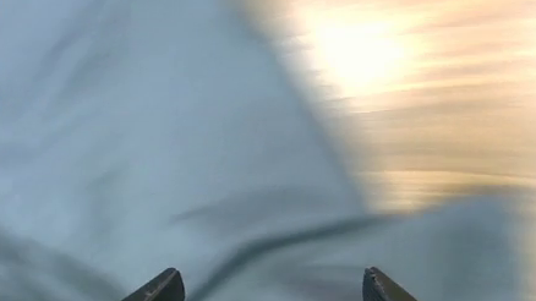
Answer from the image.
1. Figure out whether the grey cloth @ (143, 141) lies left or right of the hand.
left
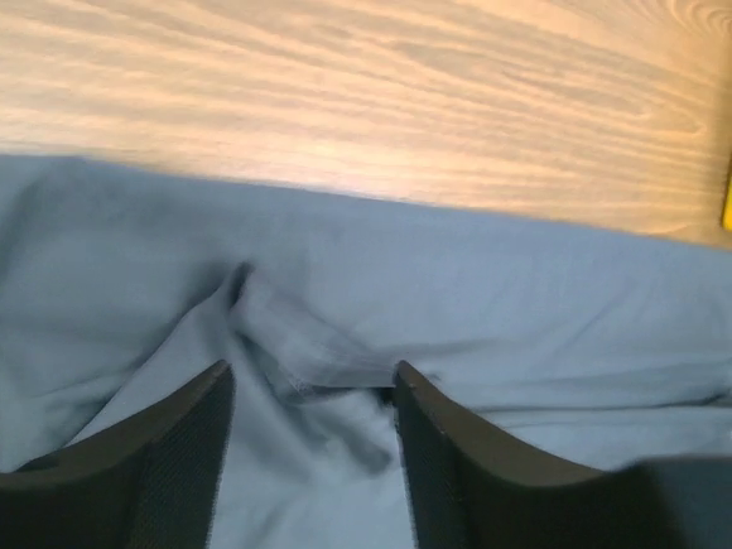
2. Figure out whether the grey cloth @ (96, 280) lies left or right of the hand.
left
